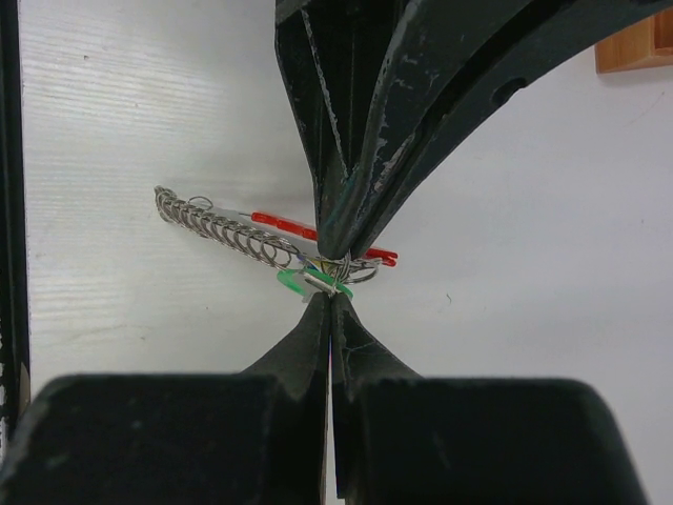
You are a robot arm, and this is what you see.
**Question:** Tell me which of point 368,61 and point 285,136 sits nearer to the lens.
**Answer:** point 368,61

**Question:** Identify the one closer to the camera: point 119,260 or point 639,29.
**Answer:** point 119,260

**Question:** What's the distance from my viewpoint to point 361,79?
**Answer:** roughly 11.4 cm

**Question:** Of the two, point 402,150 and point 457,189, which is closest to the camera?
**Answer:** point 402,150

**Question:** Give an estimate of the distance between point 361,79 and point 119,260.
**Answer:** roughly 21.4 cm

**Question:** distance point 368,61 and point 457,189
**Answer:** roughly 25.2 cm

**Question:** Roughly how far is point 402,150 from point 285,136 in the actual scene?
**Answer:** roughly 19.5 cm

